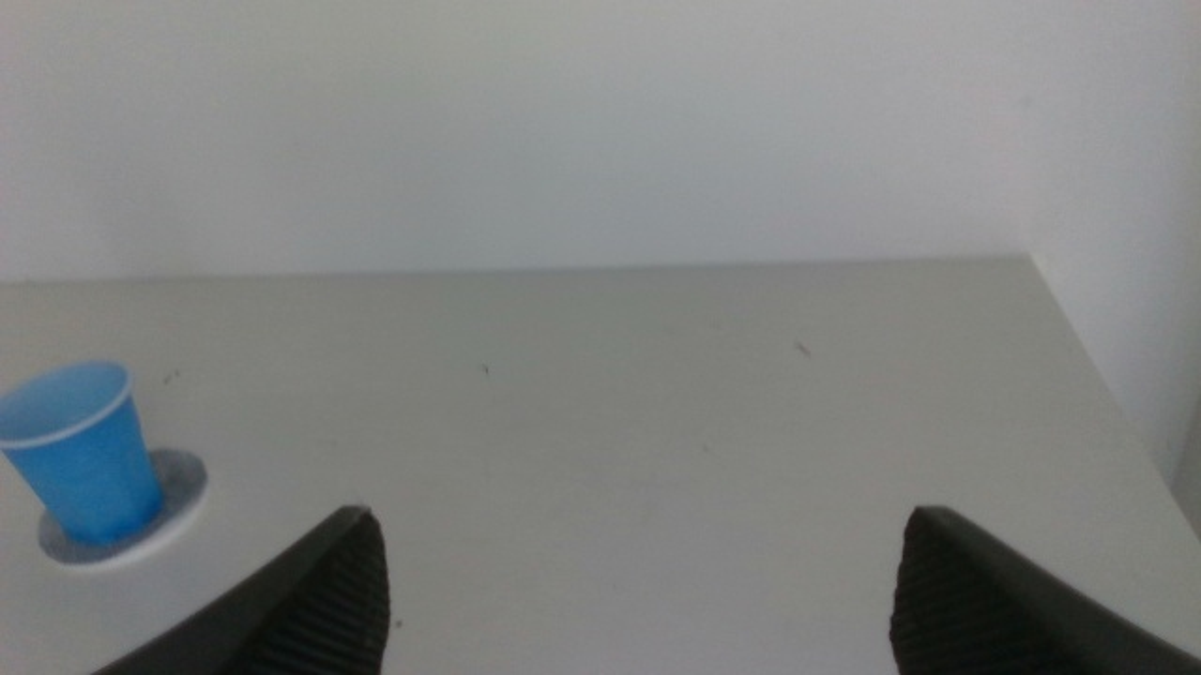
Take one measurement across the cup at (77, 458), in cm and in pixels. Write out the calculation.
Physical size ≈ 9.4 cm
Edges: (54, 369), (101, 545)
Size in pixels = √((101 − 54)² + (545 − 369)²) = 182 px
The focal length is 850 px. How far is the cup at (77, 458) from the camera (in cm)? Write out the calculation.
Distance = focal length × physical size / size in pixels = 850 × 9.4 / 182 = 43.9 cm
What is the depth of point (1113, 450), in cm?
46.1
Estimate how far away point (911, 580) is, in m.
0.113
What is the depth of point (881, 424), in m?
0.491
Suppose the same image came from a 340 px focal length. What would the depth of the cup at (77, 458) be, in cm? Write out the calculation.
Distance = focal length × physical size / size in pixels = 340 × 9.4 / 182 = 17.6 cm
